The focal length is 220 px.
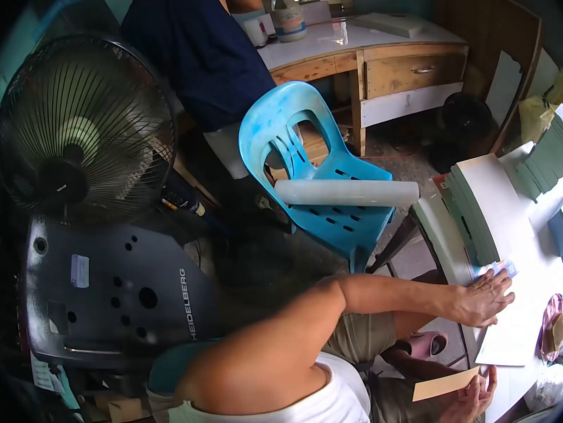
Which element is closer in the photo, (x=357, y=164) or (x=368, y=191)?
(x=368, y=191)

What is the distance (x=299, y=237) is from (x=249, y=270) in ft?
1.123

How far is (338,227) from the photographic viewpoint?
74.3 centimetres

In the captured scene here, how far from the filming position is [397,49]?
0.663m

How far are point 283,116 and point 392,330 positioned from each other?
0.663 m

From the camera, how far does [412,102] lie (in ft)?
3.134

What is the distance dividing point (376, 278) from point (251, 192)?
3.500 ft

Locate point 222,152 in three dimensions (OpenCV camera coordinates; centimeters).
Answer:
(-22.1, -21.8, 77.1)

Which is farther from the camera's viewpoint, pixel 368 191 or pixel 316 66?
pixel 316 66

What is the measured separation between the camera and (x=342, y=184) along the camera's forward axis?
666 mm

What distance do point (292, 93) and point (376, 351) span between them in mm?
766

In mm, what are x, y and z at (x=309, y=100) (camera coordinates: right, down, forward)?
(90, -373, 660)

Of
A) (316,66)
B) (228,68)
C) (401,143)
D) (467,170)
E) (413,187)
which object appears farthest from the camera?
(401,143)

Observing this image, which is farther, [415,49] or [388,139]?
[388,139]

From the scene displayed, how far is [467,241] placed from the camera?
0.990 ft

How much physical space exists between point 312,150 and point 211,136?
0.814 meters

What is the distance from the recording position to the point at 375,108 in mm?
973

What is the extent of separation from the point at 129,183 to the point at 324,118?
0.663 meters

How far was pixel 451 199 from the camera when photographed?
350 millimetres

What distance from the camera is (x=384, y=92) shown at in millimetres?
899

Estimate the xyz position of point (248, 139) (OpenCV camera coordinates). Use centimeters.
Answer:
(-9.1, -19.6, 56.3)

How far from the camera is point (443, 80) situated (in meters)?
0.826

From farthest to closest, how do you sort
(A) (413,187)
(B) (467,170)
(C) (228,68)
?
(A) (413,187)
(C) (228,68)
(B) (467,170)
